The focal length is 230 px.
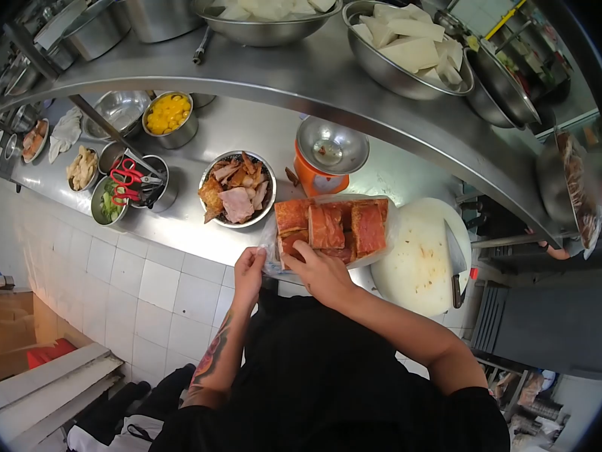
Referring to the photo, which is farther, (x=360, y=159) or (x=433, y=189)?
(x=433, y=189)

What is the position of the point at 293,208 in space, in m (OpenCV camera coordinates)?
(-0.018, -0.039, 0.527)

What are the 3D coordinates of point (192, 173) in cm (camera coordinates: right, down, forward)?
(-35.3, -17.4, 68.8)

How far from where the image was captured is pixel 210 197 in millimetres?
546

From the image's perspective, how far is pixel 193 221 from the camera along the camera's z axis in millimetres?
641

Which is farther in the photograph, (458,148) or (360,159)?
(360,159)

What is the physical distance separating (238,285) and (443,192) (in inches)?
30.79

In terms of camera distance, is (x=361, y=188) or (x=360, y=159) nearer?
(x=360, y=159)

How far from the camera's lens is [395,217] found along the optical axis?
0.530m

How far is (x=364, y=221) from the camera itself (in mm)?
507

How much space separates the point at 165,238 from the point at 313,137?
0.528 meters

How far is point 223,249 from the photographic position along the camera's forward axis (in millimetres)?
651

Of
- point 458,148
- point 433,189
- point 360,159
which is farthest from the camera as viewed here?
point 433,189

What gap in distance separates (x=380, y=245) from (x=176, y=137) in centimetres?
66.6

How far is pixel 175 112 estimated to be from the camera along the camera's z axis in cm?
58.4

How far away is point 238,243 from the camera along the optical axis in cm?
65.2

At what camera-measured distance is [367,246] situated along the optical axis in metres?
0.508

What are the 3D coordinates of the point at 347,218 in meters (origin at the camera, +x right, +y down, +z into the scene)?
(0.110, -0.019, 0.549)

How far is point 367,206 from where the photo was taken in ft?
1.655

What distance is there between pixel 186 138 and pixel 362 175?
1.948ft

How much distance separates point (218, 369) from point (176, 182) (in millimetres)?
557

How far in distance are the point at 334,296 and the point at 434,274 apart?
0.392 m

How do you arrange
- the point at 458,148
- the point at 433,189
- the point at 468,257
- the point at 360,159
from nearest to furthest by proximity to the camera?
the point at 458,148 → the point at 360,159 → the point at 468,257 → the point at 433,189
